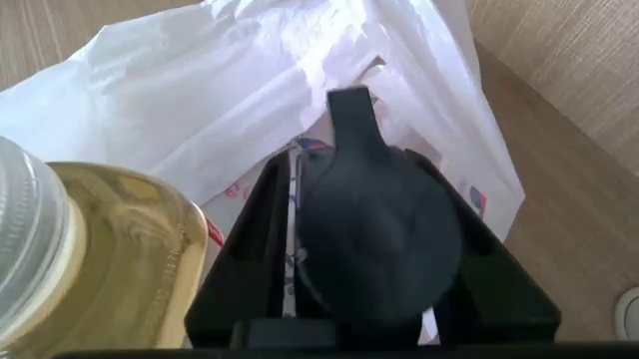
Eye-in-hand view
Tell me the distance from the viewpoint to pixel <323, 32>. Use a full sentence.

From the lens, pixel <323, 32> is about 21.1cm away.

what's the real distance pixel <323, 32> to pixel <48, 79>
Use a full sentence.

Going straight from pixel <323, 32> to pixel <48, 79> covers 16.2cm.

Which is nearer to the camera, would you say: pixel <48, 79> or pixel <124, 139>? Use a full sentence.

Of pixel <48, 79> and pixel <124, 139>, nearest the camera position is pixel <48, 79>.

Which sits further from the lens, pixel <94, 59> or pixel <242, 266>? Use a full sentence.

Ranking pixel <242, 266> and pixel <94, 59> by depth, the farther comes out as pixel <94, 59>.

